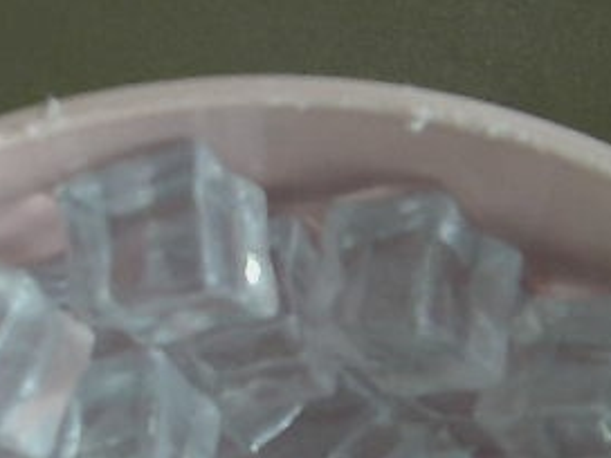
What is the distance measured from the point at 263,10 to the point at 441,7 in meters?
0.038

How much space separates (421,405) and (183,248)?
48mm

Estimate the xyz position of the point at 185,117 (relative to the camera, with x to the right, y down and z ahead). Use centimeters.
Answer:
(-1.5, -1.3, 12.6)

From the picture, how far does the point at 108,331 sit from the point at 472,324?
50 millimetres

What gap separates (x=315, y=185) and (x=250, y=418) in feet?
0.136

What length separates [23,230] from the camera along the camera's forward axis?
0.130m

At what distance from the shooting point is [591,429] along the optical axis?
5.88 inches

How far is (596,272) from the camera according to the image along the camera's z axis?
0.142 metres

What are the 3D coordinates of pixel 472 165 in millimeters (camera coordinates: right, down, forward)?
(20, -8, 134)

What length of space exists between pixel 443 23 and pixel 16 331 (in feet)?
0.438

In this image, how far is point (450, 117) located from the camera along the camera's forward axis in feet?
0.421

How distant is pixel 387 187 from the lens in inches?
5.39

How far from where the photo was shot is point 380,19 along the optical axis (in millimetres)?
231

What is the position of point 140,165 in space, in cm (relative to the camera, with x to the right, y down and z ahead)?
(-2.1, -0.8, 13.0)

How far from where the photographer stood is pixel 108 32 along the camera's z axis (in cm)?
22.0

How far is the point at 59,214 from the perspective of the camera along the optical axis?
13.1 centimetres

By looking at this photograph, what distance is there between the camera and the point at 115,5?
0.725 feet
